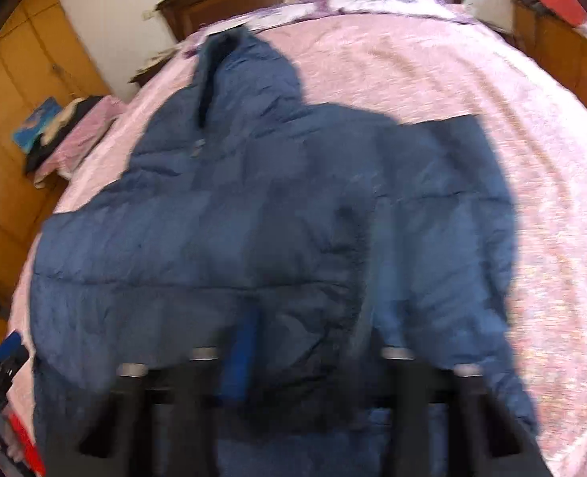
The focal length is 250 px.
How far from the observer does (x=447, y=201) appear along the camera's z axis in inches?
5.21

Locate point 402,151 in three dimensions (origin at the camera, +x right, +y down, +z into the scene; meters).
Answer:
(0.076, -0.062, 0.154)

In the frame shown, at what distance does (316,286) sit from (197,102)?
280mm

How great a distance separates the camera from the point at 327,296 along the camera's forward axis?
13.7 cm

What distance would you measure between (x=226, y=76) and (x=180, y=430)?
0.39 meters

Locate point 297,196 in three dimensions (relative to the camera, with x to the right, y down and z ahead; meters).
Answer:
(0.003, -0.031, 0.179)

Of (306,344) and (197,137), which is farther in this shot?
(197,137)

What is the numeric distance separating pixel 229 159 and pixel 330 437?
0.24m

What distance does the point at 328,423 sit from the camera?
100mm

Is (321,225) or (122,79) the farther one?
(122,79)

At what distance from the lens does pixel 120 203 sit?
0.26m

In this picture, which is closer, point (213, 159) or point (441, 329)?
point (441, 329)

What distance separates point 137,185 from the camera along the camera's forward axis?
0.26m

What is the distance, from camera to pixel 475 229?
0.12 meters

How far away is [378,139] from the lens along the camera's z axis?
0.545 ft

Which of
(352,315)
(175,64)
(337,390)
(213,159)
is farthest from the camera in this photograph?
(175,64)

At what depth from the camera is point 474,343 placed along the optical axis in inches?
3.96

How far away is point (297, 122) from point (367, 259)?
14.3 centimetres

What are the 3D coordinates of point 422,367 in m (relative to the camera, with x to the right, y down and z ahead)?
(0.043, 0.043, 0.066)

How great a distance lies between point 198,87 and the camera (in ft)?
0.91

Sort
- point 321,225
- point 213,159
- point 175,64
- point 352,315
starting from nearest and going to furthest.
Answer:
point 352,315 < point 321,225 < point 213,159 < point 175,64

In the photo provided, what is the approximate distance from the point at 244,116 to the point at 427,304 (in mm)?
256

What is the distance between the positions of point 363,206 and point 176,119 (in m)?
0.27
